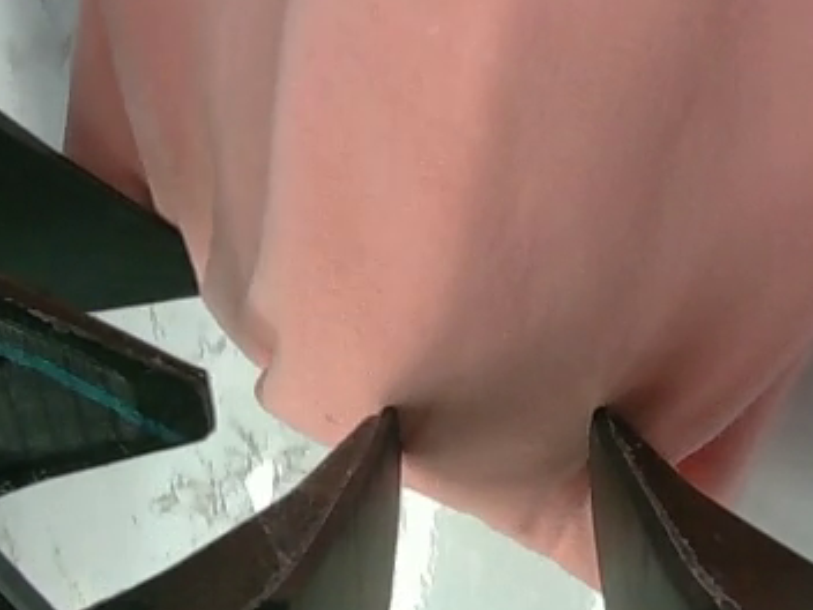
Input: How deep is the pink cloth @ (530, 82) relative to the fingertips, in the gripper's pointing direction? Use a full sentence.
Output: The approach-axis offset between the TCP and the pink cloth @ (530, 82) is 0.029 m.
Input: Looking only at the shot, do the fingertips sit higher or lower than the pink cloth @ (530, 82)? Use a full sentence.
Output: In the shot, the fingertips appear lower than the pink cloth @ (530, 82).
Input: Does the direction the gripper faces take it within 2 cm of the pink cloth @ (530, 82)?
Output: no
